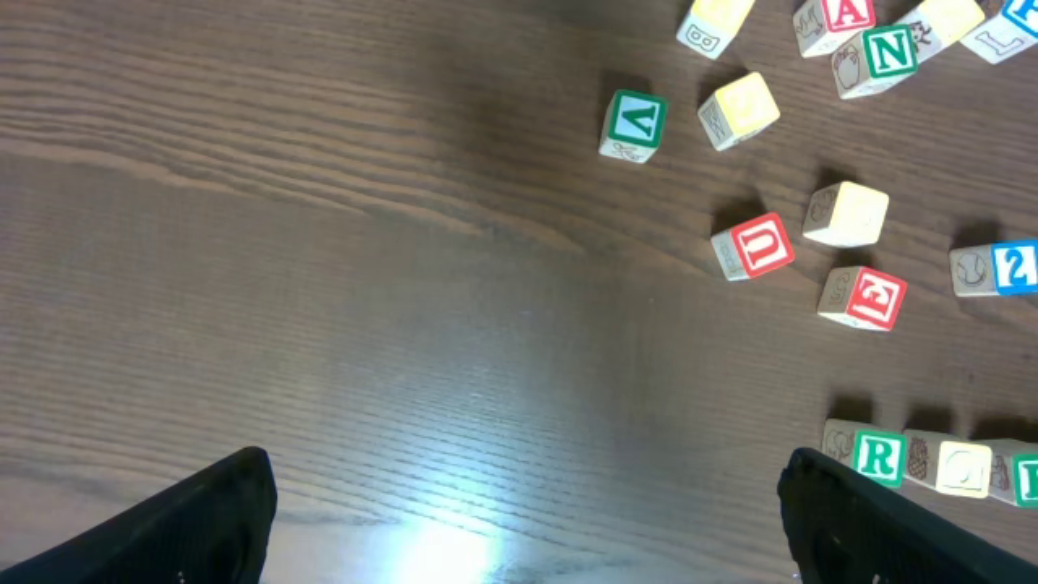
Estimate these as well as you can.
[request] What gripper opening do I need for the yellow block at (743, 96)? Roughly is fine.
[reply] 29 mm.
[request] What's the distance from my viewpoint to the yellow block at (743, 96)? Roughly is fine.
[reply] 300 mm.
